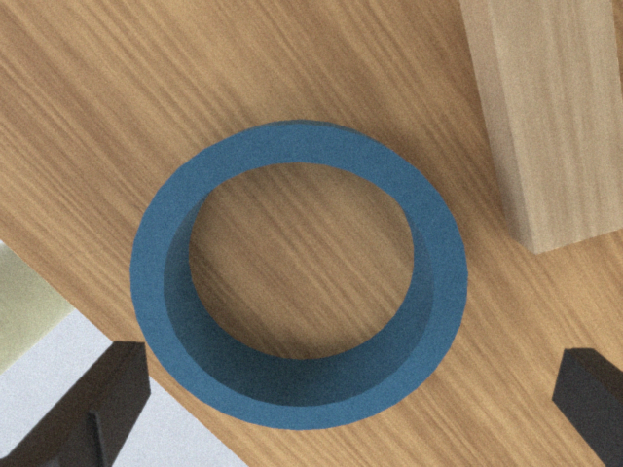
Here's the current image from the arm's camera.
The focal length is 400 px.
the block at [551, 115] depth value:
4.1 in.
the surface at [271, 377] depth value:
5.4 in.
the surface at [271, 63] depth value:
4.6 in.
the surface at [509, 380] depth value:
5.9 in.
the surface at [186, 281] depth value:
5.2 in.
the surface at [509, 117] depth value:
4.1 in.
